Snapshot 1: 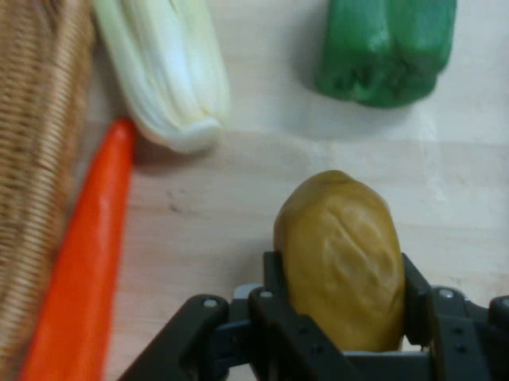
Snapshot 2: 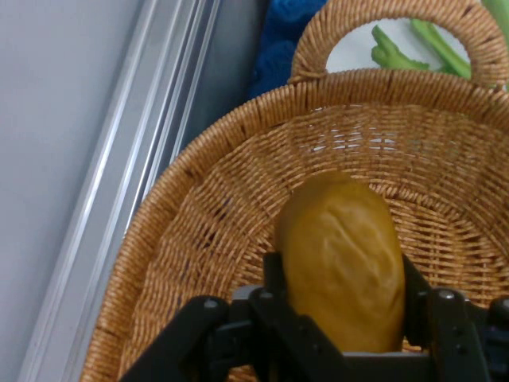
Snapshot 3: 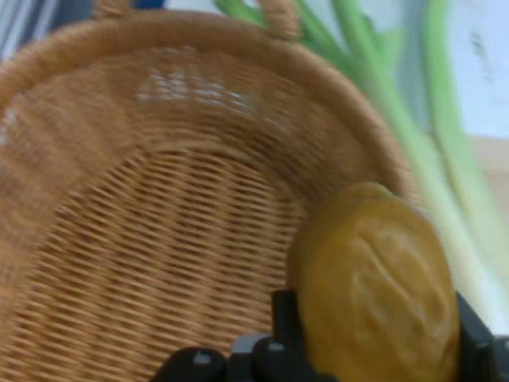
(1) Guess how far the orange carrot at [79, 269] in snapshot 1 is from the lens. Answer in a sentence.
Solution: The range from the camera to the orange carrot at [79, 269] in snapshot 1 is 23.7cm.
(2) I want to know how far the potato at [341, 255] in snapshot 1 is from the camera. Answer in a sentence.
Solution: Looking through the camera, the potato at [341, 255] in snapshot 1 is about 15.2cm away.
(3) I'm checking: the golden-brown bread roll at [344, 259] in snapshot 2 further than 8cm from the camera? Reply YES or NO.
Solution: YES
